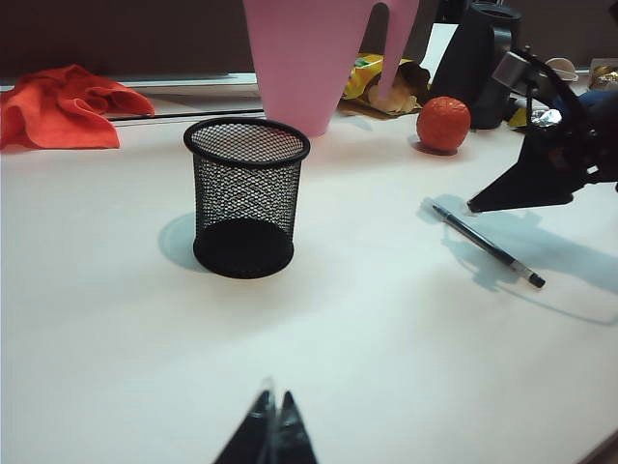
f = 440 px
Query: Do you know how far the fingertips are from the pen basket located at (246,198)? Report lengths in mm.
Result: About 224 millimetres from the pen basket located at (246,198).
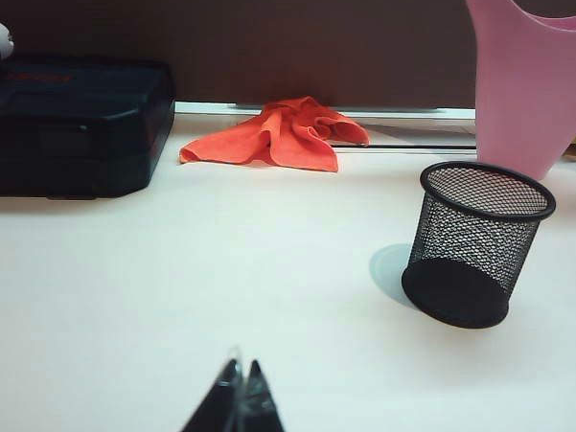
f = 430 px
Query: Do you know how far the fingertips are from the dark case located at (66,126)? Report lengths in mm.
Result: About 396 millimetres from the dark case located at (66,126).
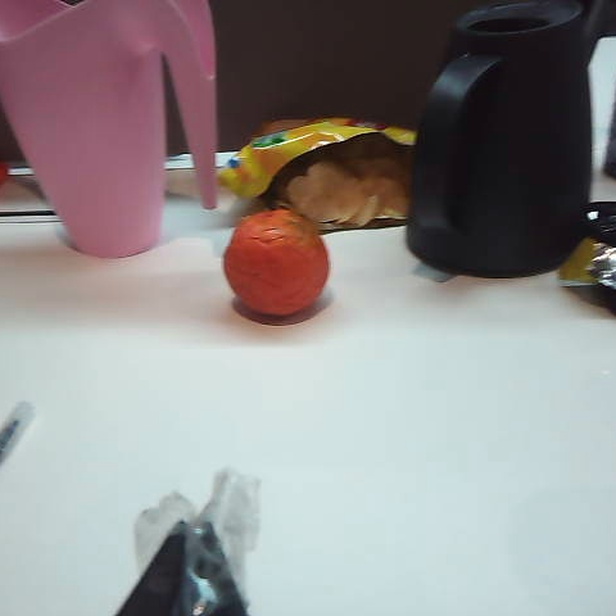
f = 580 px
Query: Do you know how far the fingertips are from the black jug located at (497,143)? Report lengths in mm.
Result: About 366 millimetres from the black jug located at (497,143).
